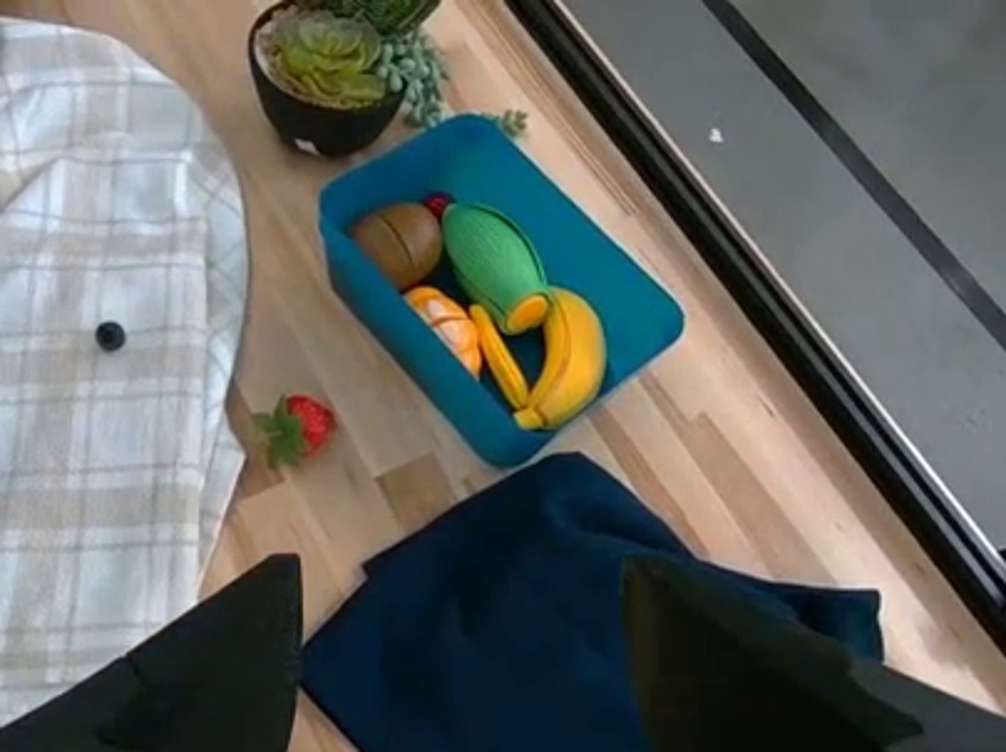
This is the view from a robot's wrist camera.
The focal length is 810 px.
**If the arm picks up the yellow banana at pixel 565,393 and sets it down on the red strawberry at pixel 299,423, is its sideways motion in the image rightward?**
no

**Suppose the picture is mirrored top-to-bottom. Is the red strawberry at pixel 299,423 then to the left or right of the yellow banana?**
left

